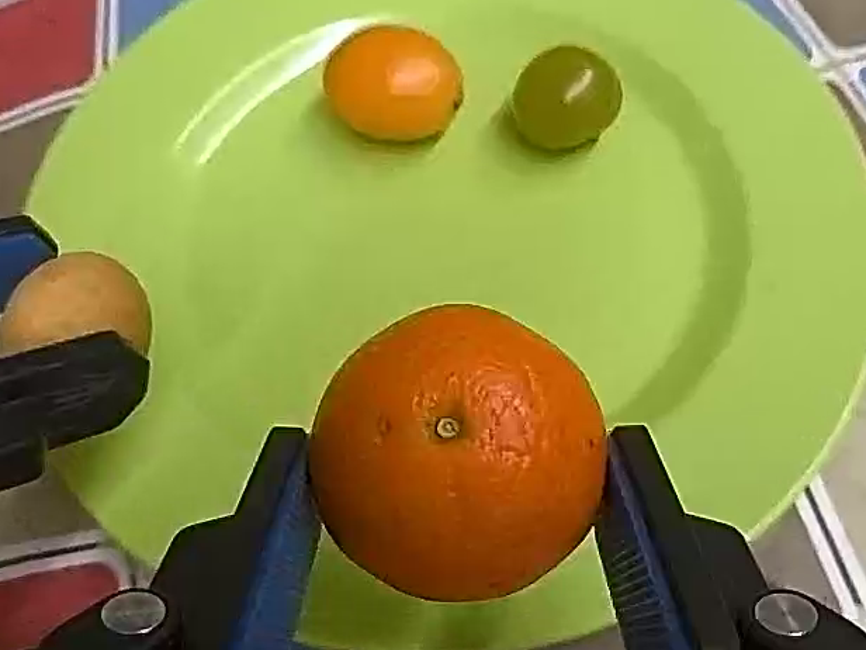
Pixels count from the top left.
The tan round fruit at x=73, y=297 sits 139 millimetres from the camera.
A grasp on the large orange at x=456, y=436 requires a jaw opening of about 39 millimetres.
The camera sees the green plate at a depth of 205 millimetres.
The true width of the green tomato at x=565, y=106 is 29 millimetres.
